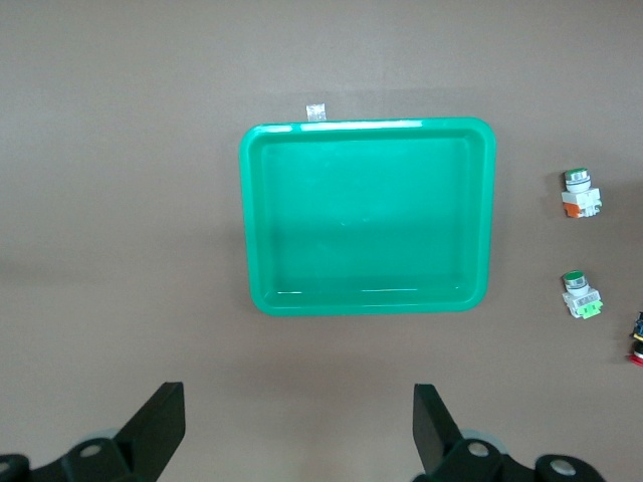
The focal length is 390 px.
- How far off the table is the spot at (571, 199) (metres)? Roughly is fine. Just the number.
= 0.02
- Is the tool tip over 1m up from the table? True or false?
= false
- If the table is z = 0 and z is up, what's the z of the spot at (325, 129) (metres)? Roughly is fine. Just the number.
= 0.03
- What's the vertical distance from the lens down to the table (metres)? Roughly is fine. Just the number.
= 0.54
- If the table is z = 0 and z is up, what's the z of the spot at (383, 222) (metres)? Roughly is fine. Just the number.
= 0.00
